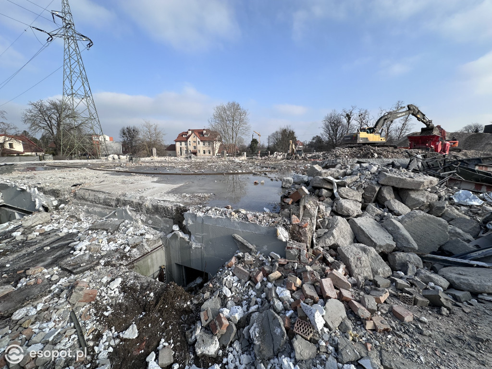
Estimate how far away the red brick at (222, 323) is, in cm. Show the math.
Edge pixels: (220, 313), (224, 333)
Actual size ≈ 22.3 cm
Apparent size = sqrt((224 - 220)^2 + (333 - 313)^2) = 20 px
Focal length ≈ 190 px
Depth = focal length * actual size / apparent size = 190 * 22.3 / 20 = 211.8 cm
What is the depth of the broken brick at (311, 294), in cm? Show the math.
Edge pixels: (307, 283), (316, 302)
Actual size ≈ 22.9 cm
Apparent size = sqrt((316 - 307)^2 + (302 - 283)^2) = 21 px
Depth = focal length * actual size / apparent size = 190 * 22.9 / 21 = 207.2 cm
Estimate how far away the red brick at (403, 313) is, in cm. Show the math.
Edge pixels: (391, 307), (412, 320)
Actual size ≈ 24.9 cm
Apparent size = sqrt((412 - 391)^2 + (320 - 307)^2) = 25 px
Depth = focal length * actual size / apparent size = 190 * 24.9 / 25 = 189.2 cm
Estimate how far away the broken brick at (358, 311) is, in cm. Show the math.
Edge pixels: (349, 300), (369, 319)
Actual size ≈ 27.9 cm
Apparent size = sqrt((369 - 349)^2 + (319 - 300)^2) = 28 px
Depth = focal length * actual size / apparent size = 190 * 27.9 / 28 = 189.3 cm
